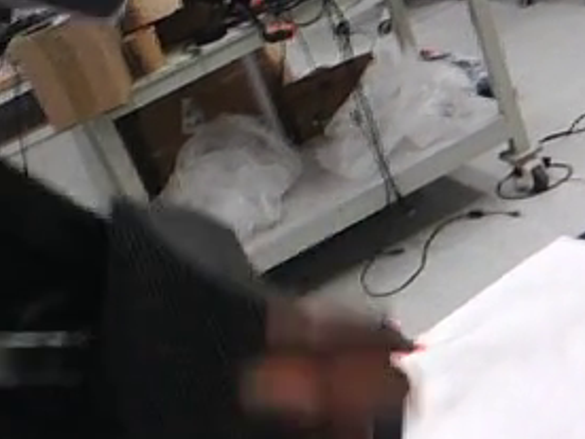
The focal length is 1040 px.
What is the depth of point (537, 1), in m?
3.95
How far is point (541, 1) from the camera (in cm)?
392.7
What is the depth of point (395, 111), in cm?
294.3
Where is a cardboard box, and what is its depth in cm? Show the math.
Pixel: (75, 66)
Endpoints: (33, 86), (121, 49)
Size in the image = sqrt((121 - 33)^2 + (86 - 49)^2) = 95 px
Physical size ≈ 21.6 cm
Distance = focal length * physical size / size in the image = 1040 * 21.6 / 95 = 236.5 cm
